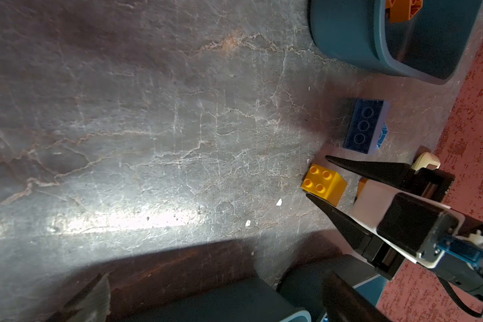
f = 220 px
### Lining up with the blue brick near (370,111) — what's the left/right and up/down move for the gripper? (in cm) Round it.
Right by 21 cm; up by 2 cm.

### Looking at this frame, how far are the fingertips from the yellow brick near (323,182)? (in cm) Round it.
21 cm.

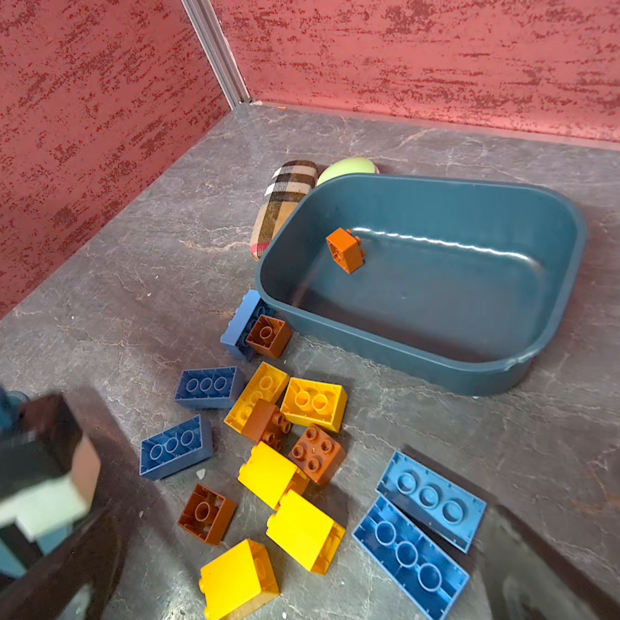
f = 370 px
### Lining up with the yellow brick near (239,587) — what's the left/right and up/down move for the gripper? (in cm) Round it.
Left by 3 cm; down by 17 cm.

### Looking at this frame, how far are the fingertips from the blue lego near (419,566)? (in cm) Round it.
18 cm.

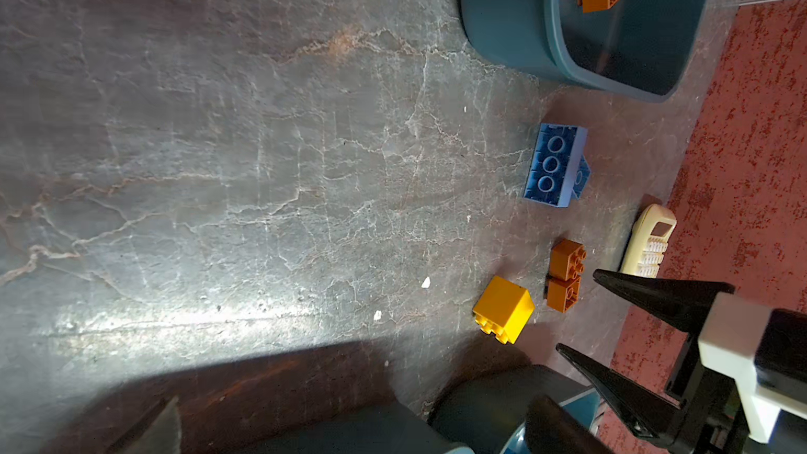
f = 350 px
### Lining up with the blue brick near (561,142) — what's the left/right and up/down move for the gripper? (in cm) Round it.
Right by 18 cm; up by 0 cm.

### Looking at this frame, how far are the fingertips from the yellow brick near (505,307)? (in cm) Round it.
25 cm.

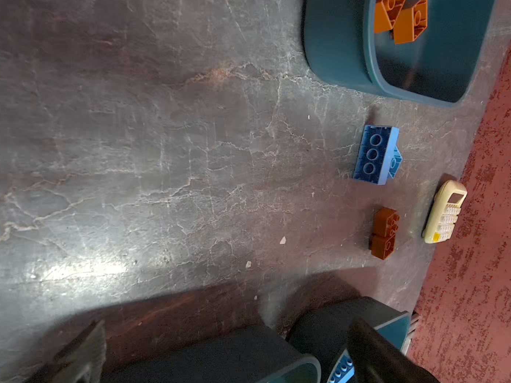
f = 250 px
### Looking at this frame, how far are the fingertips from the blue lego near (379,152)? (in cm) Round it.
29 cm.

